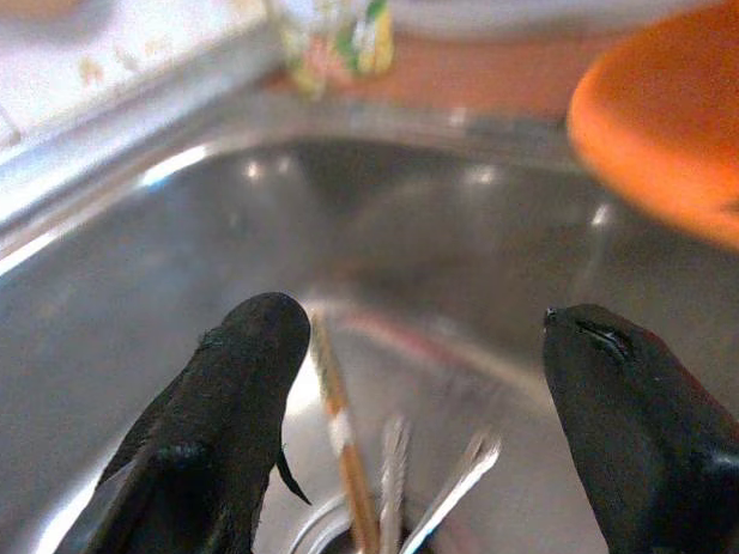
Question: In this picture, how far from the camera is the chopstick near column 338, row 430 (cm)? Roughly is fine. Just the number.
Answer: 31

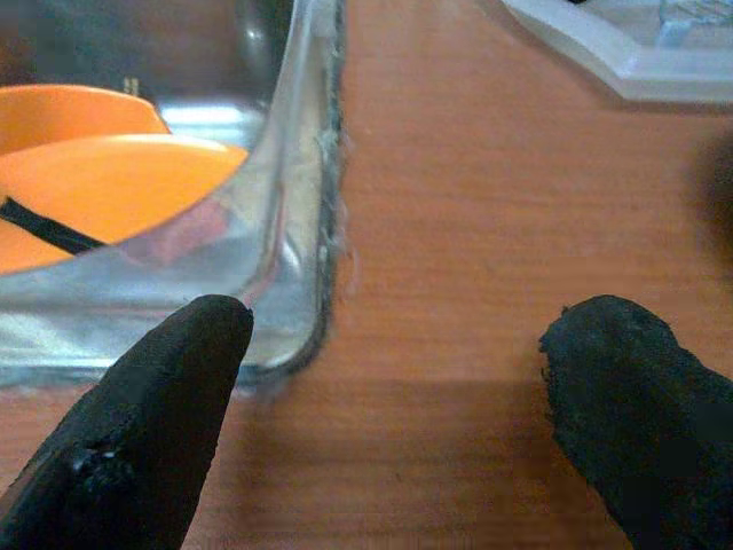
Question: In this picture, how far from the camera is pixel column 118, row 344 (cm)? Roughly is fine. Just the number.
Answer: 12

